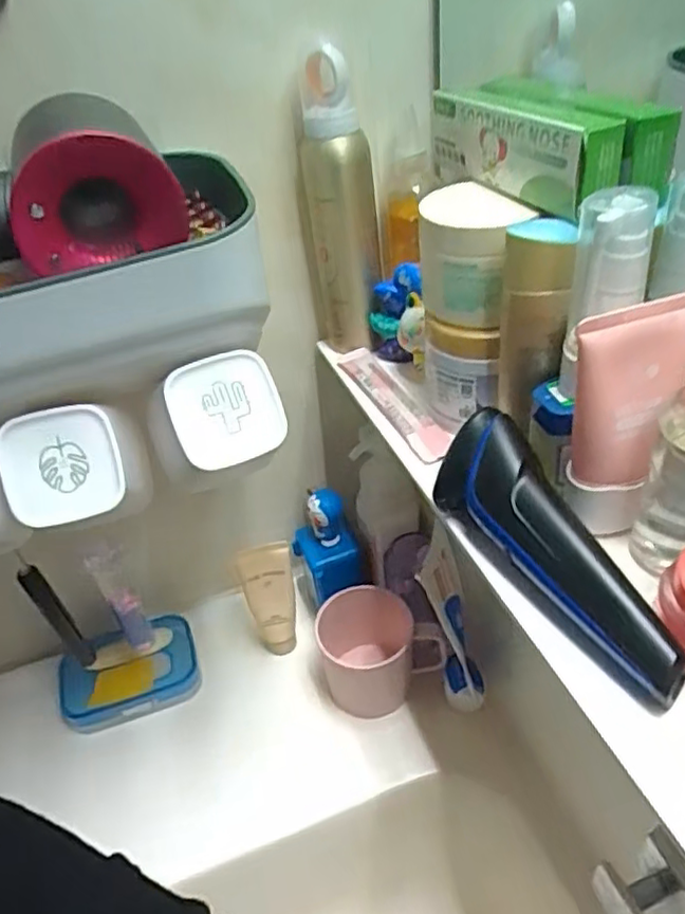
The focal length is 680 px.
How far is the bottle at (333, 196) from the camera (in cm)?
46.6
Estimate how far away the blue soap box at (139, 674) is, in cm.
58.6
